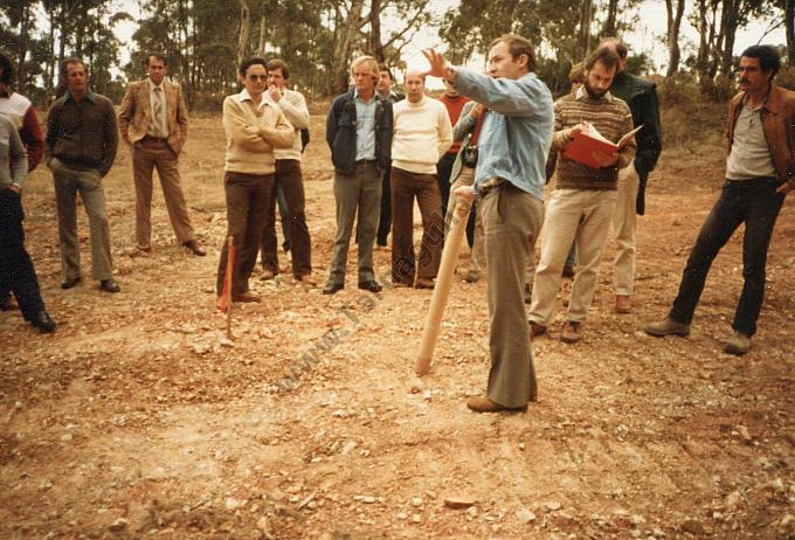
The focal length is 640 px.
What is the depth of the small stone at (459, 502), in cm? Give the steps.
Edge pixels: (443, 503), (475, 503)
True size: about 15.1 cm
Apparent size = 475 - 443 = 32 px
Depth = focal length * true size / apparent size = 640 * 15.1 / 32 = 302.0 cm
